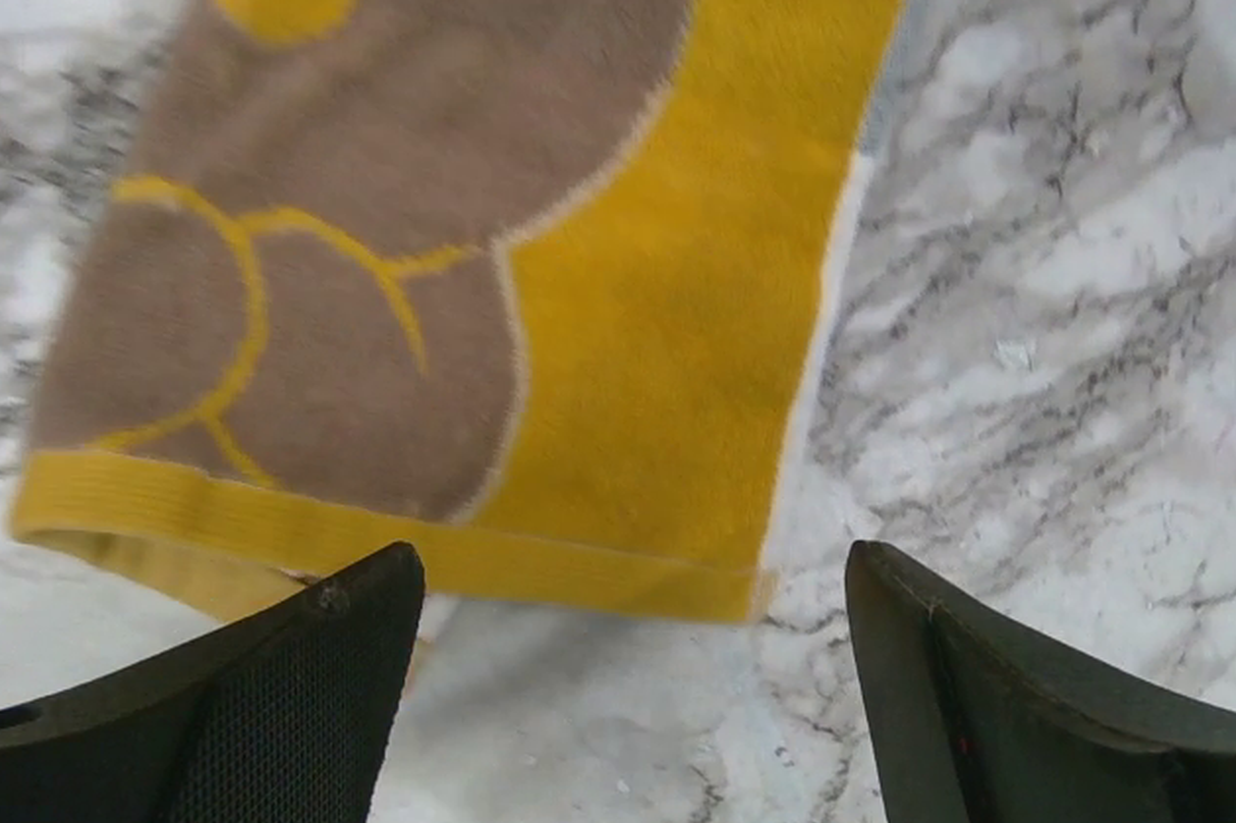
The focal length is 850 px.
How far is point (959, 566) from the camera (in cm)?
21.4
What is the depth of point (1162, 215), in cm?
21.4
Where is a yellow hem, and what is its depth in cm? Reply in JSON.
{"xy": [199, 533], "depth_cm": 16.9}
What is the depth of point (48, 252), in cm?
17.0
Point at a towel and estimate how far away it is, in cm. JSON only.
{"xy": [443, 325], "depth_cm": 18.5}
